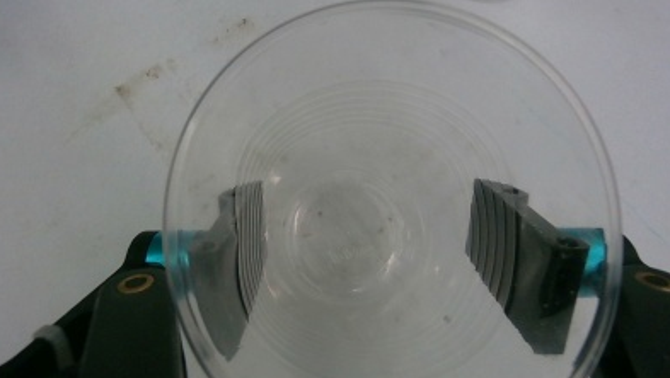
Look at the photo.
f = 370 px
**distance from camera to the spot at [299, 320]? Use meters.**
0.138 meters

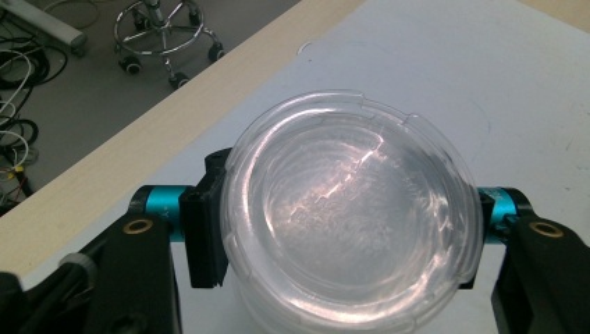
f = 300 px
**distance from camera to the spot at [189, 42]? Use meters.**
1.064 meters

